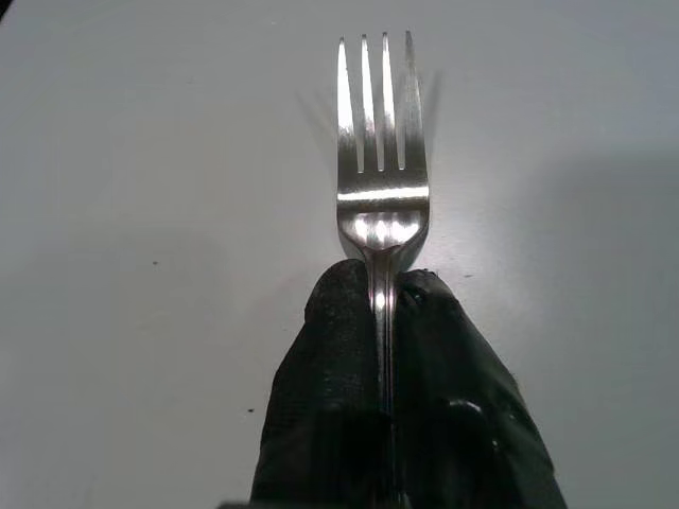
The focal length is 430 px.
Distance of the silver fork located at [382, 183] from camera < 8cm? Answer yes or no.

No.

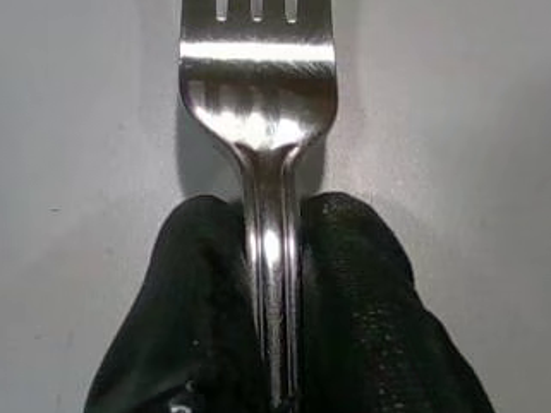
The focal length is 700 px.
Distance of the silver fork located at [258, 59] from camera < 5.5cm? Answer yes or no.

No.

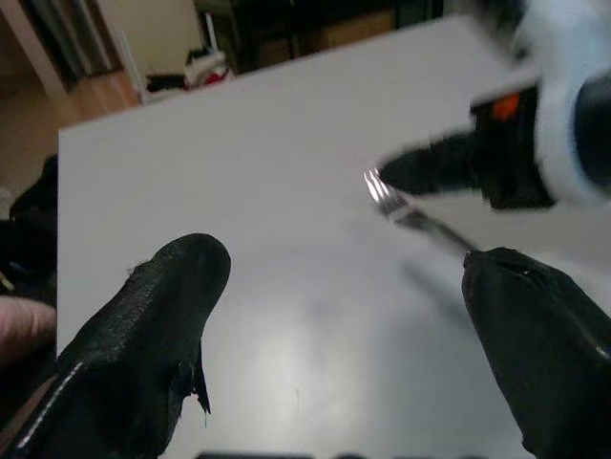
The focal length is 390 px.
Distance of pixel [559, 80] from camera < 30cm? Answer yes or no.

Yes.

